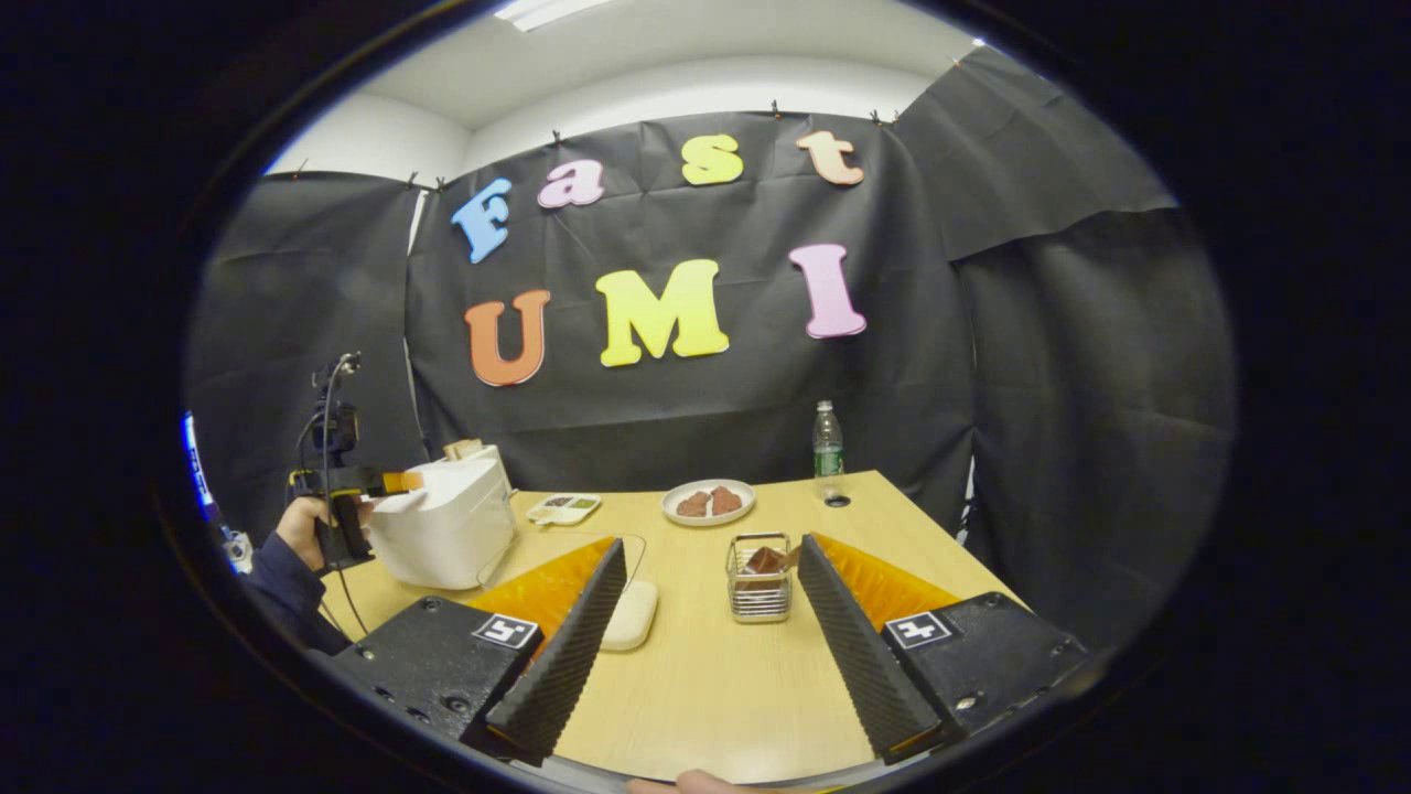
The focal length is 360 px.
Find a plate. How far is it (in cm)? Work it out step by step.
Pixel: (736, 486)
Opposite edges: (661, 508), (754, 497)
Size in the image = √((754 − 661)² + (508 − 497)²) = 94 px
Actual size ≈ 20.1 cm
Depth = focal length × actual size ÷ size in the image = 360 × 20.1 ÷ 94 = 77.0 cm
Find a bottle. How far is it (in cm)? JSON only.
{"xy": [825, 426], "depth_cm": 69.3}
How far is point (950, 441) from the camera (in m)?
0.89
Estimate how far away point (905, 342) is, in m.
0.87
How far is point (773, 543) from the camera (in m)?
0.43
